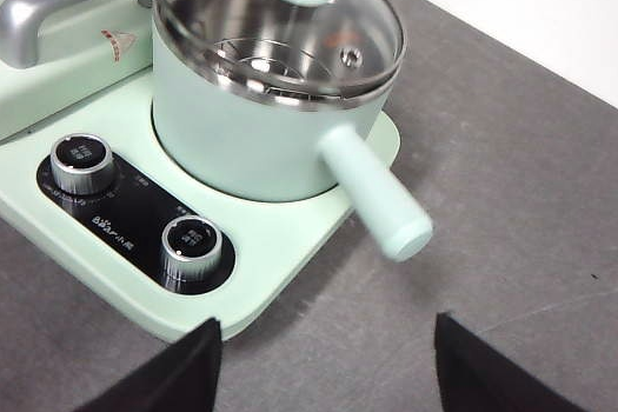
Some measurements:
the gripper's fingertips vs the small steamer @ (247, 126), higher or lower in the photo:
lower
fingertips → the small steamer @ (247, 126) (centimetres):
19.6
